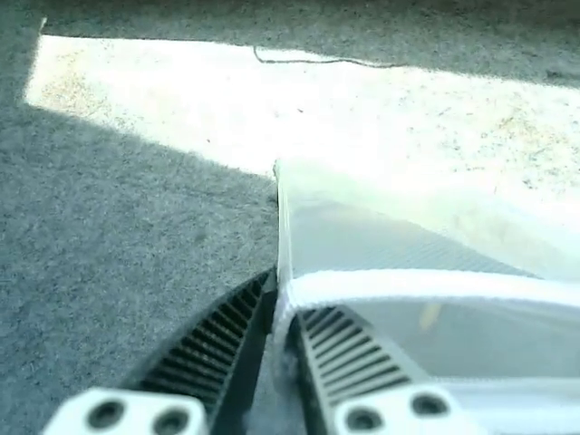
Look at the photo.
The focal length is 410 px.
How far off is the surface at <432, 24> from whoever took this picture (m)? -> approximately 0.371 meters
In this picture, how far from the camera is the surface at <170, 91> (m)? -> approximately 0.364 meters
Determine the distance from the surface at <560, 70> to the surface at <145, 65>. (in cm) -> approximately 35.9 centimeters
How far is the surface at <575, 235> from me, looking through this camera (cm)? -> approximately 26.7 centimeters
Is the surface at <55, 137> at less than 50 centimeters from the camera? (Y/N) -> Y
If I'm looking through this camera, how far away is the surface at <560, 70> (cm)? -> approximately 33.6 centimeters
